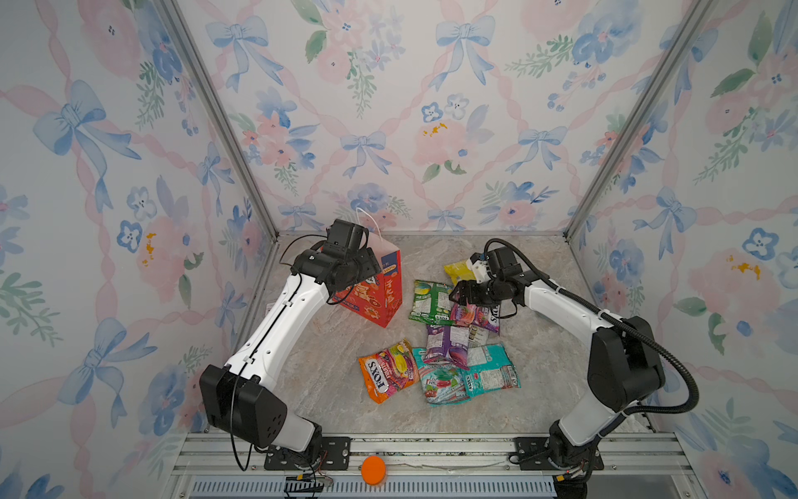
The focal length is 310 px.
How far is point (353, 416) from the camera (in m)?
0.813
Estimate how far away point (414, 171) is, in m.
1.061
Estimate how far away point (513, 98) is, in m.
0.885
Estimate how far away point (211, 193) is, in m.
0.884
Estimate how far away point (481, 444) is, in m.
0.781
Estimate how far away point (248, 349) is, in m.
0.441
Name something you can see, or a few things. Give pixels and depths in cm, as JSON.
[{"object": "teal Fox's front candy packet", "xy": [442, 383], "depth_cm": 82.9}, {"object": "teal candy packet back side", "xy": [491, 367], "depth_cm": 86.4}, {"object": "aluminium front rail frame", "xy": [419, 465], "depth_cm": 74.4}, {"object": "orange Fox's candy packet", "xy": [385, 373], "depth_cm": 85.2}, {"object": "orange round cap", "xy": [373, 467], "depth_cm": 65.0}]
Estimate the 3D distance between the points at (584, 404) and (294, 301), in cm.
55.4
